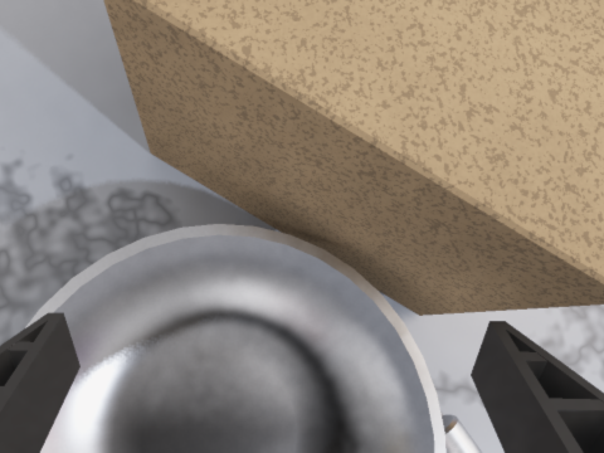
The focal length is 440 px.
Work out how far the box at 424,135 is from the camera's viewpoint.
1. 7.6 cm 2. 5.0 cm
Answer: 1.
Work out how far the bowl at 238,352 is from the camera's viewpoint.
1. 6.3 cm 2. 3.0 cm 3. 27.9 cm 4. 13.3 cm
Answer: 4.
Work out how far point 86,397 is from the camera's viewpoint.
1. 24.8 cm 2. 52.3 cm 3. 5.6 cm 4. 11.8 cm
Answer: 4.
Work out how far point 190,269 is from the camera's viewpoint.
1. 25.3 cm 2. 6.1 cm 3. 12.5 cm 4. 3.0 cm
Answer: 3.
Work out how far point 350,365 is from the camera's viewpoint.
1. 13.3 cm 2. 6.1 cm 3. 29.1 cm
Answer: 1.
